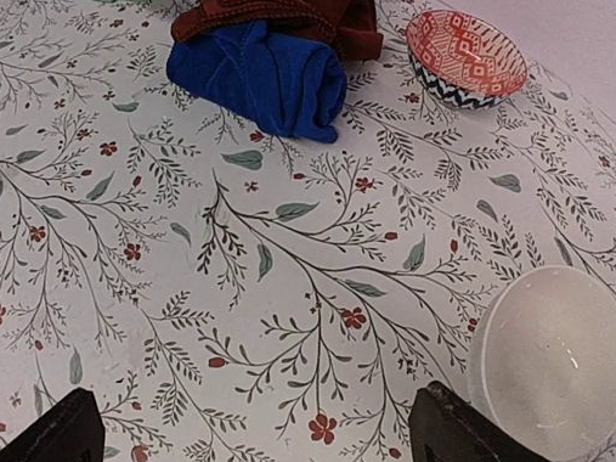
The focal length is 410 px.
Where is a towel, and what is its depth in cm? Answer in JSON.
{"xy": [282, 82], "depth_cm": 30.1}
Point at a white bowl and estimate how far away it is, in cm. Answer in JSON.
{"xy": [549, 358], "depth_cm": 21.6}
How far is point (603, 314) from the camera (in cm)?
18.7
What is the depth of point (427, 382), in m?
0.23
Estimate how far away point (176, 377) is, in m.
0.25
